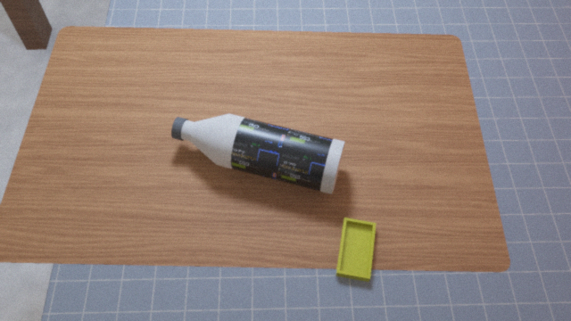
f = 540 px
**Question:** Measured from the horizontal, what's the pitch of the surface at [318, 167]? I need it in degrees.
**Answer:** 41

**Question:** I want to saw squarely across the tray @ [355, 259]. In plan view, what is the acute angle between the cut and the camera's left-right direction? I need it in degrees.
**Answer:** 9

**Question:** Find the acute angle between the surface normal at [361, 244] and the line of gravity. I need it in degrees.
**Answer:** 0

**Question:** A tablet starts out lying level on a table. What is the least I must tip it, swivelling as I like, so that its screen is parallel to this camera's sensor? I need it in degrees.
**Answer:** 33

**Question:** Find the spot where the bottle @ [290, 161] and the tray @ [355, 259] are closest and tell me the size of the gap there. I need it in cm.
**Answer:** 3.4

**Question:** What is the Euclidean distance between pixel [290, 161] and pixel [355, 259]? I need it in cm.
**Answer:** 14.4

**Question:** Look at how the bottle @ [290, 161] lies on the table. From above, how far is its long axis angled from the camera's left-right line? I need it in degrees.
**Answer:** 16

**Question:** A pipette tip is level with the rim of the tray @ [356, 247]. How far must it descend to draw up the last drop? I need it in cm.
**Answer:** 0.8

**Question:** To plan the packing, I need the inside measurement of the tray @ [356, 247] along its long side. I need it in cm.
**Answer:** 6.8

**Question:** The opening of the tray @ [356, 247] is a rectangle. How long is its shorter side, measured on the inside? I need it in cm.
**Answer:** 3.4

